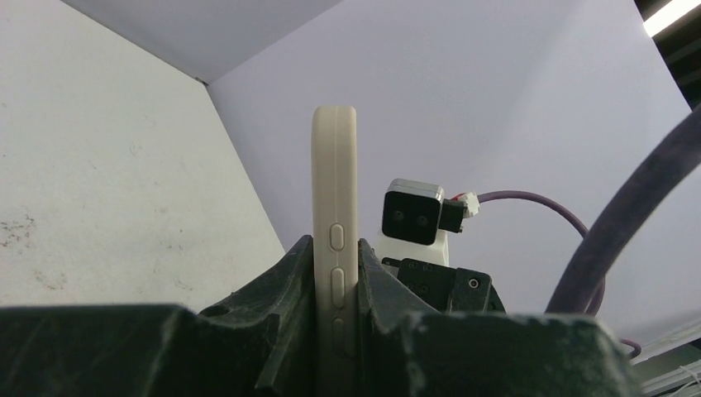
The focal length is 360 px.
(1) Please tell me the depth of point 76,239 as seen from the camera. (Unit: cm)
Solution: 33.6 centimetres
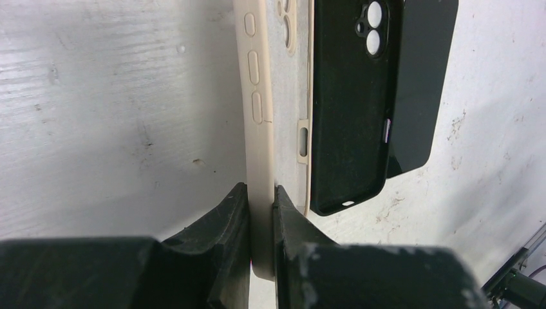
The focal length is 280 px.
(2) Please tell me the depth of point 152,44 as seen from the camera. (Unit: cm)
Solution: 12.3 centimetres
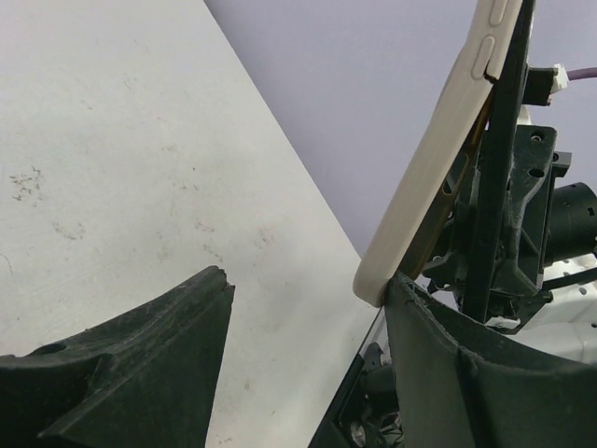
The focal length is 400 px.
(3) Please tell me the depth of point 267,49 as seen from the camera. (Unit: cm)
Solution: 82.4 centimetres
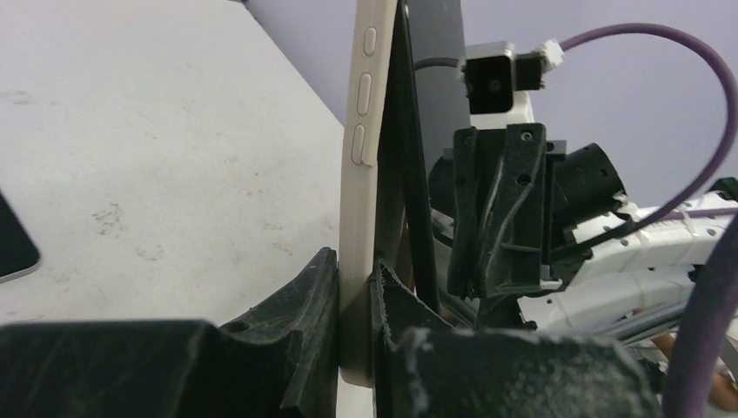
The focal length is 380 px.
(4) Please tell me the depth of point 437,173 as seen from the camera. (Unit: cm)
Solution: 25.9 centimetres
